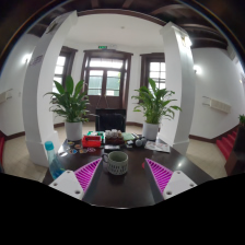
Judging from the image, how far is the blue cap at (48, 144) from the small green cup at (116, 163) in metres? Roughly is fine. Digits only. 0.3
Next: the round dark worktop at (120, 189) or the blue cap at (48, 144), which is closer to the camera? blue cap
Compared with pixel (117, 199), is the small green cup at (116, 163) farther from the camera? yes
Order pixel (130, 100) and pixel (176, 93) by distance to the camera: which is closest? pixel (176, 93)
